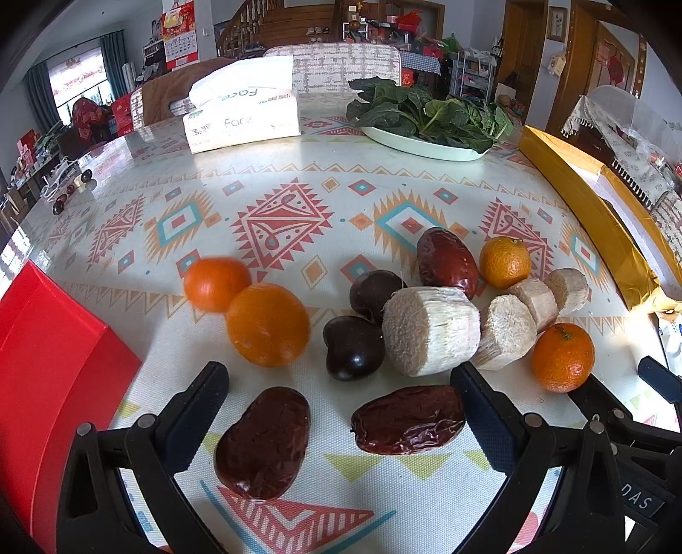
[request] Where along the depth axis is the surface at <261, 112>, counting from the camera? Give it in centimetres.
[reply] 23 cm
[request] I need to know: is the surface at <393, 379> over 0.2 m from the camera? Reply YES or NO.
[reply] NO
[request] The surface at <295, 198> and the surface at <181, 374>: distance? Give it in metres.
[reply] 0.15 m
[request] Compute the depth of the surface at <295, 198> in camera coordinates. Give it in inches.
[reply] 8 in
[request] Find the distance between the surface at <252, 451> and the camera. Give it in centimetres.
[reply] 7 cm
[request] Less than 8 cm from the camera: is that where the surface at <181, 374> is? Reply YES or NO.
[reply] NO
